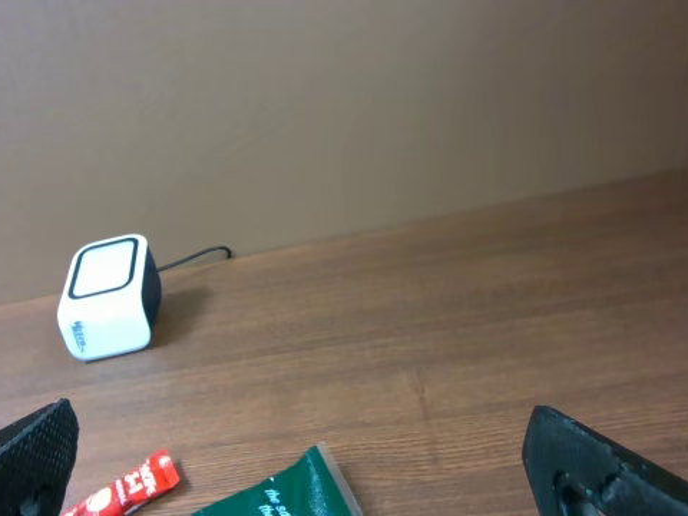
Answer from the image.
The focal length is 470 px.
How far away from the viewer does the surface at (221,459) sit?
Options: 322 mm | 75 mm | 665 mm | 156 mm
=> 322 mm
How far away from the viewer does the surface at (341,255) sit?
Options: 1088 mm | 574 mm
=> 574 mm
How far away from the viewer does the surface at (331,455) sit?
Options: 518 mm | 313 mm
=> 313 mm
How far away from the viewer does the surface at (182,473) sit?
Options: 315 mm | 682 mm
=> 315 mm
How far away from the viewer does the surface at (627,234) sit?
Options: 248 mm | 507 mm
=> 507 mm
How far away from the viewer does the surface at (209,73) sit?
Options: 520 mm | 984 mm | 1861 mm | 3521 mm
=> 520 mm
